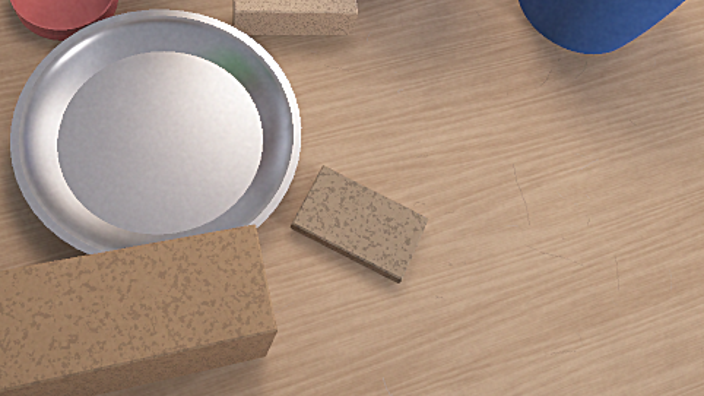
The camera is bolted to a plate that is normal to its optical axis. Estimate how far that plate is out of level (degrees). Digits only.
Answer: 22
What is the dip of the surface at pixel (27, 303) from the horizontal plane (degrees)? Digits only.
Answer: 0
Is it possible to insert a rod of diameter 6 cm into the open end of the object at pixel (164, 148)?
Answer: yes
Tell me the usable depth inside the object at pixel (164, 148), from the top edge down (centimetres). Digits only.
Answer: 1
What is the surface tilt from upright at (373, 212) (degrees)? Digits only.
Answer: 90
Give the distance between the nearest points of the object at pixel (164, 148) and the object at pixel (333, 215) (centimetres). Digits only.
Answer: 1
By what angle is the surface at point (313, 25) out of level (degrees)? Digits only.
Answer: 90
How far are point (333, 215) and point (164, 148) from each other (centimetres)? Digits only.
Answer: 9
